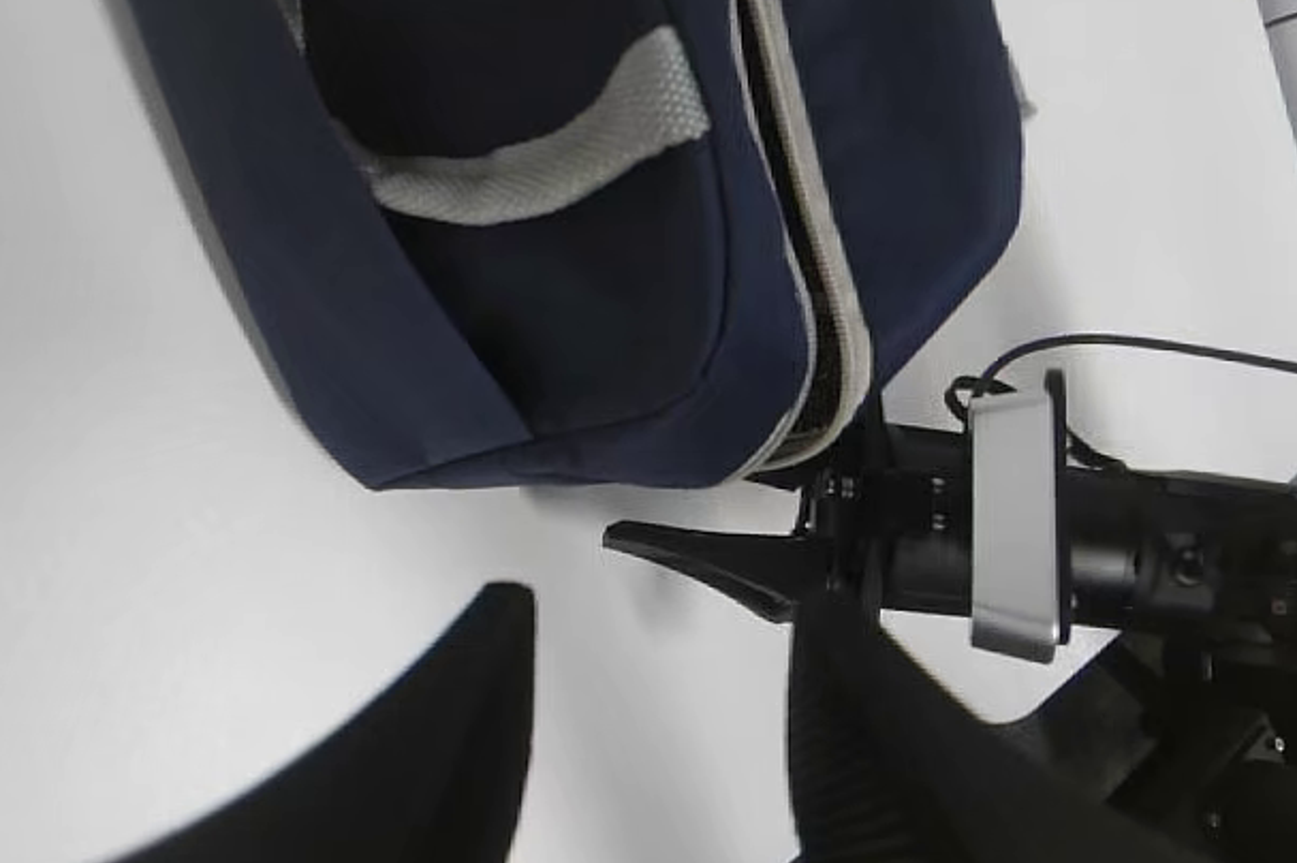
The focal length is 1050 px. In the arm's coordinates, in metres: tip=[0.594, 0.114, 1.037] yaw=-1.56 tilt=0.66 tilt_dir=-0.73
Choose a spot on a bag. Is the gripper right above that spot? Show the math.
Bag: pixel (573, 231)
Where the gripper would land: (292, 584)
Gap right in the picture: about 0.019 m
Gap up in the picture: about 0.078 m
Picture right, in the arm's axes = (cos(yaw), sin(yaw)) = (cos(-1.56), sin(-1.56)) = (0.011, -1.000)
Picture up, in the arm's axes = (-sin(yaw), cos(yaw)) = (1.000, 0.011)
Move = gap right * picture right + gap up * picture up = 0.019 * (0.011, -1.000) + 0.078 * (1.000, 0.011) = (0.078, -0.018) m
New position = tip + move = (0.594, 0.114) + (0.078, -0.018) = (0.672, 0.096) m
Distance to move = sqrt(0.078^2 + (-0.018)^2) = 0.080 m
Lined up (within 0.02 m)? 0.080 >= 0.02, so no
